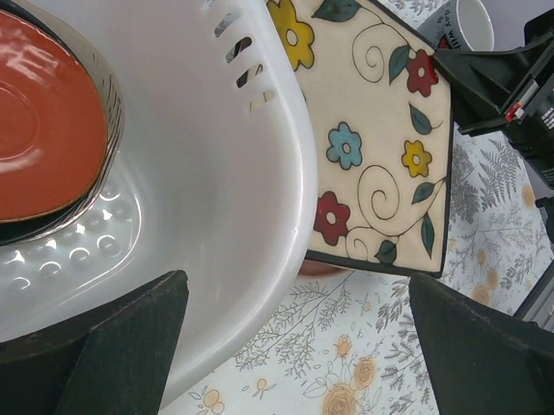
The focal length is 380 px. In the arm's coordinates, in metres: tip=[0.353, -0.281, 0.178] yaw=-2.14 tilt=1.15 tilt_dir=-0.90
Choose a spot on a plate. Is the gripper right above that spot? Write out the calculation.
Plate: pixel (52, 116)
Where the gripper would land: (283, 281)
Gap right in the picture ≈ -0.086 m
Gap up in the picture ≈ 0.098 m
Picture right, in the arm's axes = (cos(yaw), sin(yaw)) = (cos(-2.14), sin(-2.14)) = (-0.539, -0.842)
Picture up, in the arm's axes = (-sin(yaw), cos(yaw)) = (0.842, -0.539)
Move = gap right × picture right + gap up × picture up = -0.086 × (-0.539, -0.842) + 0.098 × (0.842, -0.539) = (0.129, 0.020) m
New position = tip + move = (0.353, -0.281) + (0.129, 0.020) = (0.482, -0.261) m
Length of the move = √(0.129² + 0.020²) = 0.131 m
Lined up (within 0.02 m)? 0.131 ≥ 0.02, so no
